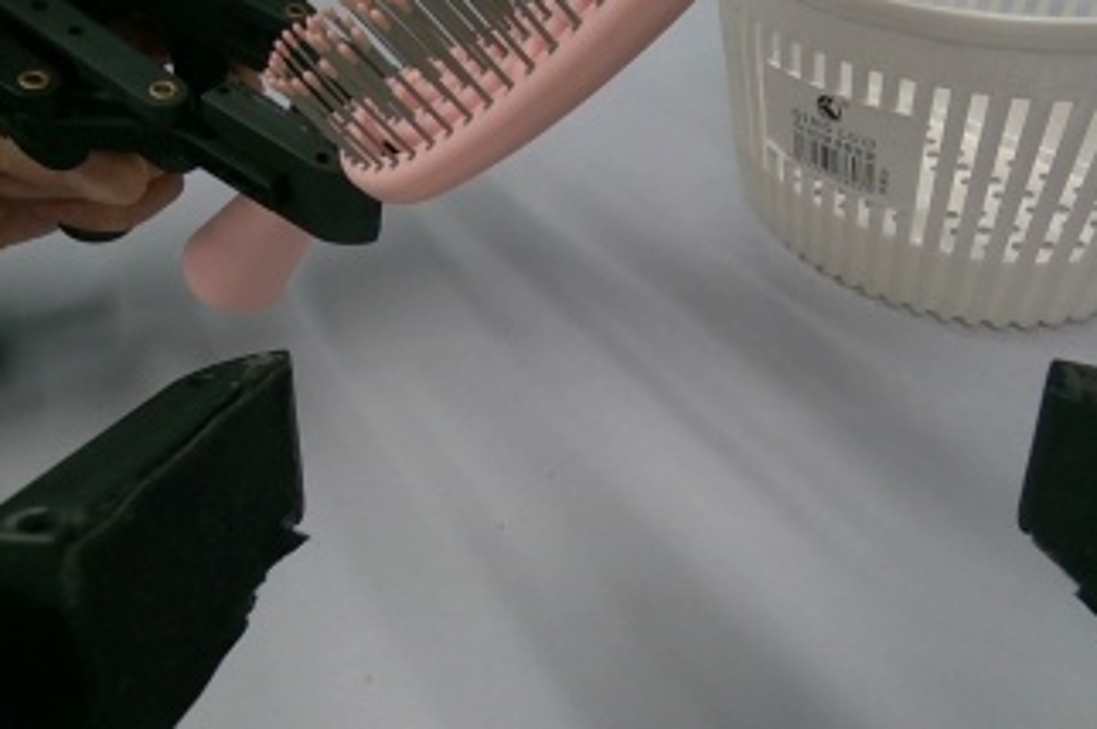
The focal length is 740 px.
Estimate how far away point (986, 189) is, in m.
0.180
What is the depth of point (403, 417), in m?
0.245
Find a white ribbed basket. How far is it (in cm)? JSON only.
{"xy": [1020, 73], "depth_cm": 15.5}
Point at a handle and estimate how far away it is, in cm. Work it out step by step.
Pixel: (246, 246)
Opposite edges: (197, 233), (285, 284)
Span in the image = sqrt((285 - 197)**2 + (284 - 233)**2) = 102 px
Real span ~ 2.6 cm
Depth = focal length * real span / span in the image = 740 * 2.6 / 102 = 18.9 cm
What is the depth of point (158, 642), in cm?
5.7
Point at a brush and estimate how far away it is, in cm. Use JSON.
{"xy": [444, 63], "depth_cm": 12.4}
